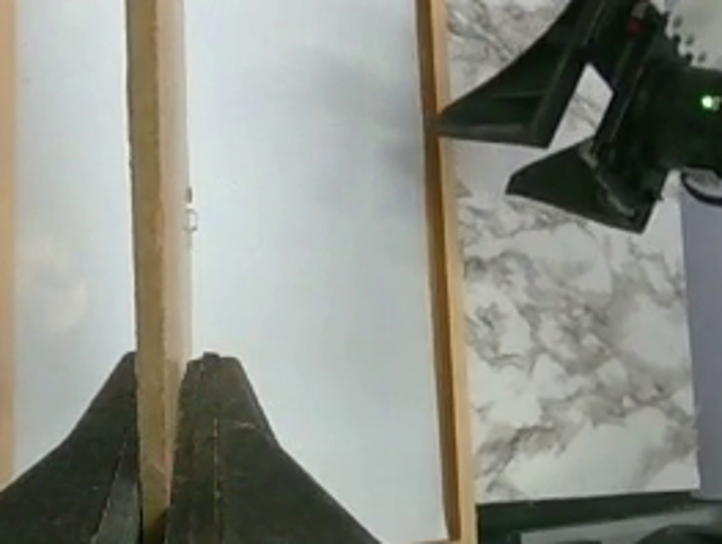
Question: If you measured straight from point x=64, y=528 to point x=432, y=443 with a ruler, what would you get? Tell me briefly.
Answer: It comes to 24.4 inches.

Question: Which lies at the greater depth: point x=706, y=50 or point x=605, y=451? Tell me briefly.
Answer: Point x=605, y=451, I'd say.

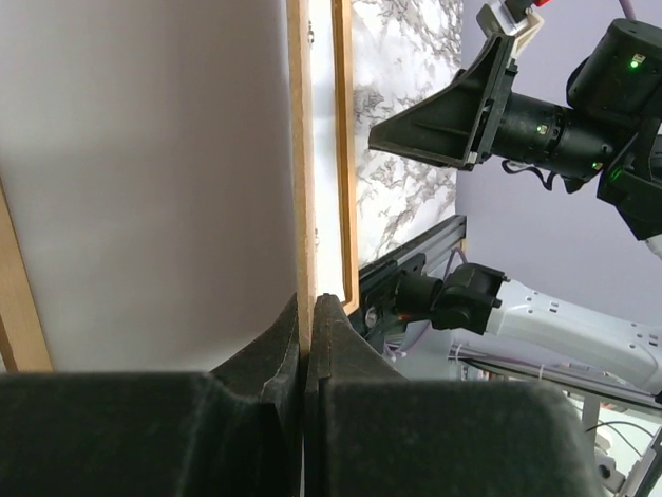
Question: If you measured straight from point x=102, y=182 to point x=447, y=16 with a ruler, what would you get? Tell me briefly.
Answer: It comes to 24.4 inches.

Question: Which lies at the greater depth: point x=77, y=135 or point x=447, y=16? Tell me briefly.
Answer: Point x=447, y=16, I'd say.

